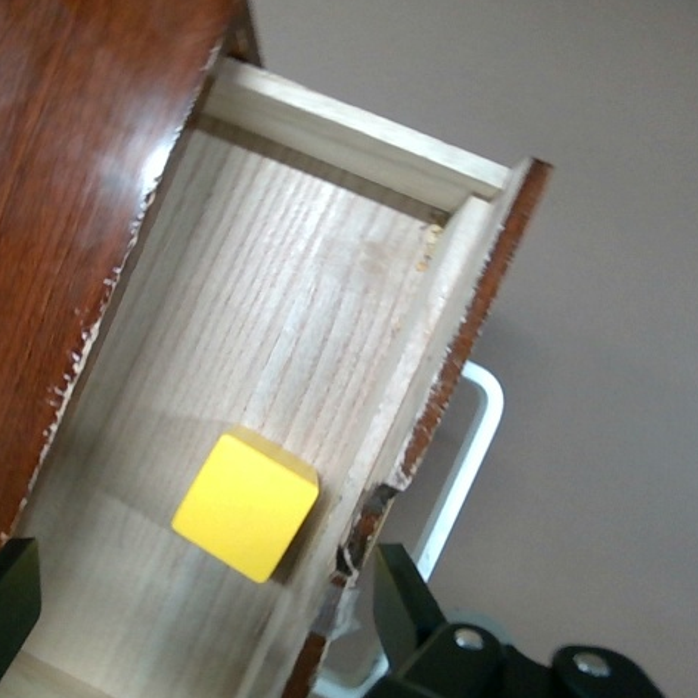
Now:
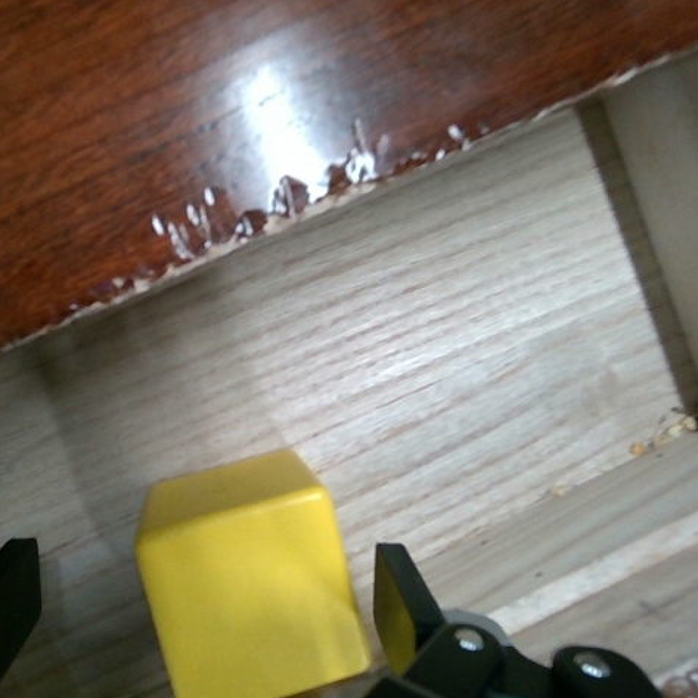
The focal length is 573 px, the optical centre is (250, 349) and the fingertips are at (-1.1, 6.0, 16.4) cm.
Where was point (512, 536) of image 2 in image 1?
[386, 370]
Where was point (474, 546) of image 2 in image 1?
[372, 394]
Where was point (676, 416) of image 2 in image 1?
[427, 230]
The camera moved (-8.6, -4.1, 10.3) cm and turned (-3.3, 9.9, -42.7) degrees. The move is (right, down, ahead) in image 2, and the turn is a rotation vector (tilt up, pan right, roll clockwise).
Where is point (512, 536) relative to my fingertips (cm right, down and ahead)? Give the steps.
Match in image 1: (386, 370)
Lens distortion: small
Without the rotation = (386, 370) rotated by (3.3, -9.9, 42.7) degrees = (256, 389)
Shift in x = 256 - 512 = -256 px
Pixels from centre = 256 - 250 = 6 px
Depth = (focal length × move right - pixels from centre × move ahead) / shift = (573 × (-8.6) - 6 × 10.3) / (-256) = (-4927.8 - 61.8) / (-256) = -4989.6 / (-256) = 19.5 cm
Right of the camera = (x - centre x) × depth / focal length = (512 - 250) × 19.5 / 573 = 8.9 cm
Down from the camera = (y - centre y) × depth / focal length = (536 - 349) × 19.5 / 573 = 6.4 cm
Offset = (right, down, depth) - fingertips = (8.9, 6.4, 19.5) - (-1.1, 6.0, 16.4) = (10.0, 0.4, 3.1) cm
If I closed now, would that point be between the fingertips? no
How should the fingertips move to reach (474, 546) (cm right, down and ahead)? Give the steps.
Match in image 1: (372, 394)
Lens distortion: small
Without the rotation = (372, 394) rotated by (3.3, -9.9, 42.7) degrees = (230, 398)
Shift in x = 230 - 474 = -244 px
Pixels from centre = 230 - 250 = -20 px
Depth = (focal length × move right - pixels from centre × move ahead) / shift = (573 × (-8.6) - (-20) × 10.3) / (-244) = (-4927.8 - (-206)) / (-244) = -4721.8 / (-244) = 19.4 cm
Right of the camera = (x - centre x) × depth / focal length = (474 - 250) × 19.4 / 573 = 7.6 cm
Down from the camera = (y - centre y) × depth / focal length = (546 - 349) × 19.4 / 573 = 6.7 cm
Offset = (right, down, depth) - fingertips = (7.6, 6.7, 19.4) - (-1.1, 6.0, 16.4) = (8.7, 0.7, 3.0) cm
If I closed now, would that point be between the fingertips? no
